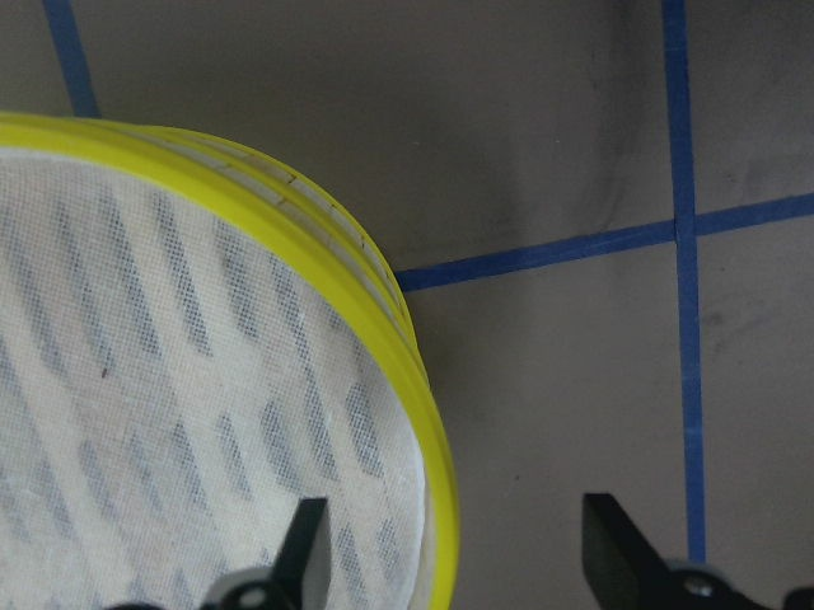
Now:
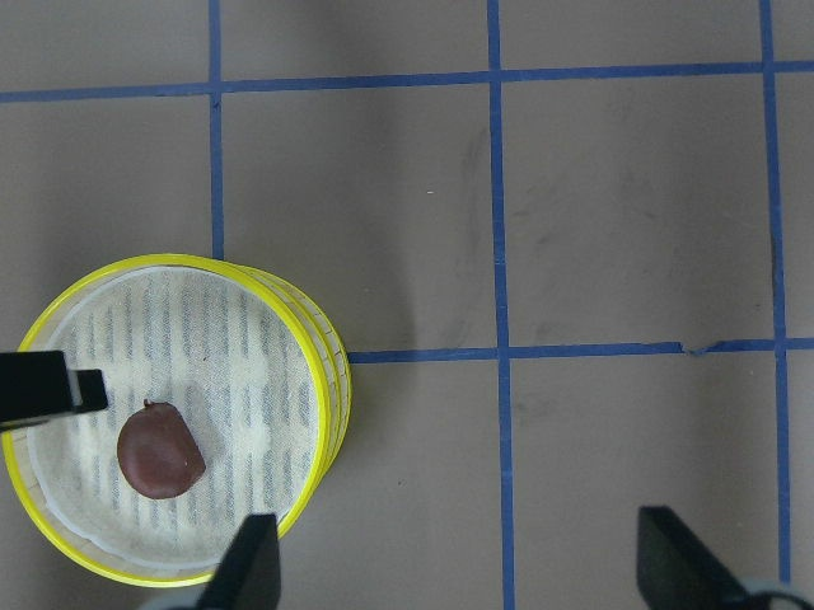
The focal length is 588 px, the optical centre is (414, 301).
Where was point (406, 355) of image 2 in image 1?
[508, 260]
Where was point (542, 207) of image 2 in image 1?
out of view
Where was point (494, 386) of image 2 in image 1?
[670, 291]
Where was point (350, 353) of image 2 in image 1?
[401, 274]
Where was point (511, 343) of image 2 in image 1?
[700, 208]
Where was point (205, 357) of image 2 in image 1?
[104, 369]
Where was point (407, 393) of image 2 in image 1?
[517, 328]
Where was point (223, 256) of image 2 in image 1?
[96, 110]
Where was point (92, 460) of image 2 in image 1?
out of view
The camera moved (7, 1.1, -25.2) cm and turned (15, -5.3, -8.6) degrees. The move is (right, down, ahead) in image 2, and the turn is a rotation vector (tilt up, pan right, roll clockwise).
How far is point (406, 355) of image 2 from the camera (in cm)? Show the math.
Match in image 1: (508, 260)
Lens distortion: small
Without the rotation = (508, 260) rotated by (-15, 5.3, 8.6) degrees = (561, 435)
Parallax in x = 561 − 406 = 155 px
Pixels from centre = 561 − 414 = 147 px
Depth = (focal length × move right − pixels from centre × move ahead) / parallax = (588 × 7 − 147 × (-25.2)) / 155 = (4116 − (-3704.4)) / 155 = 7820.4 / 155 = 50.5 cm
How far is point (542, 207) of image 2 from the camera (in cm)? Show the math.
Match in image 1: out of view, so can't triangulate
Estimated depth ≈ 50.4 cm
